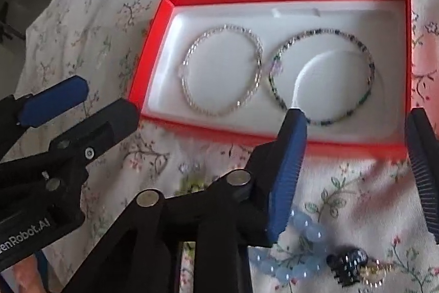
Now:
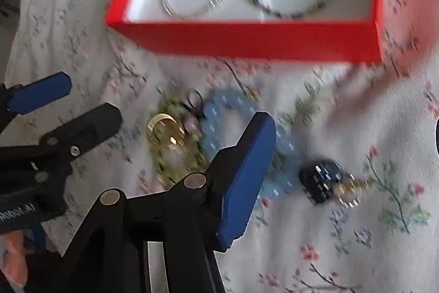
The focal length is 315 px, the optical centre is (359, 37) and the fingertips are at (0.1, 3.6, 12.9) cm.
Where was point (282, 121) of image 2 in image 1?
[309, 211]
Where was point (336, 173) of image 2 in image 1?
[361, 257]
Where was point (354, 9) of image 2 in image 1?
[383, 119]
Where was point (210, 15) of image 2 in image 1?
[236, 115]
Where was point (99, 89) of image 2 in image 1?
[117, 164]
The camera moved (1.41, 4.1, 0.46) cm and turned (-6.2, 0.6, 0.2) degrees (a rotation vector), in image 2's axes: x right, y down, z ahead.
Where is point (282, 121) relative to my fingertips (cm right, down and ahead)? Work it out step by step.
Same point in image 1: (309, 211)
Lens distortion: too large to triangulate
Depth ≈ 18.4 cm
Right of the camera ≈ -4.7 cm
Down from the camera ≈ 5.1 cm
From the fingertips = (right, down, depth) − fingertips = (-4.7, 5.1, 18.4) − (0.1, 3.6, 12.9) = (-4.8, 1.5, 5.5) cm
Between the fingers? no
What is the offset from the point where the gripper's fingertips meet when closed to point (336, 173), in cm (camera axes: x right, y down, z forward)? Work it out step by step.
Same point in image 1: (361, 257)
Lens distortion: too large to triangulate
Depth ≈ 16.8 cm
Right of the camera ≈ -1.3 cm
Down from the camera ≈ 7.7 cm
From the fingertips = (right, down, depth) − fingertips = (-1.3, 7.7, 16.8) − (0.1, 3.6, 12.9) = (-1.4, 4.1, 3.9) cm
Between the fingers? no
